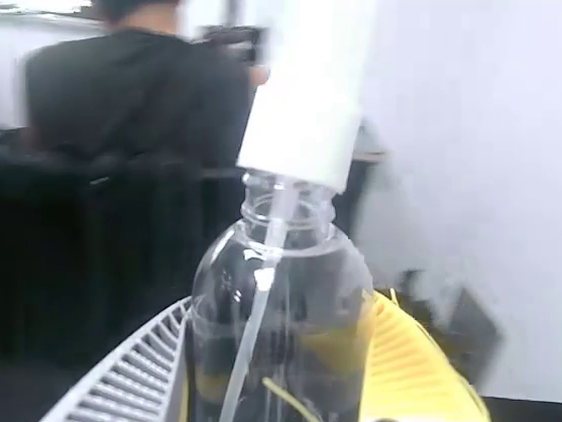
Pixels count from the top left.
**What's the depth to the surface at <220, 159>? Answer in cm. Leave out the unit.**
62.6

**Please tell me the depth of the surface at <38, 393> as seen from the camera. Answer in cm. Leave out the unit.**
43.9

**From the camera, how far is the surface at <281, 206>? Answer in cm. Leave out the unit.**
9.3

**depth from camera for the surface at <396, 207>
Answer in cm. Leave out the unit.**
178.7

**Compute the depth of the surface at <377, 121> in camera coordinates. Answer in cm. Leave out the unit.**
191.4

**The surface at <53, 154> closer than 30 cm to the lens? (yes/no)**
No

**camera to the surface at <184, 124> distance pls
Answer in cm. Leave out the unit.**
61.3

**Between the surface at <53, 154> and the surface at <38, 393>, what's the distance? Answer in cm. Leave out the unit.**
27.6

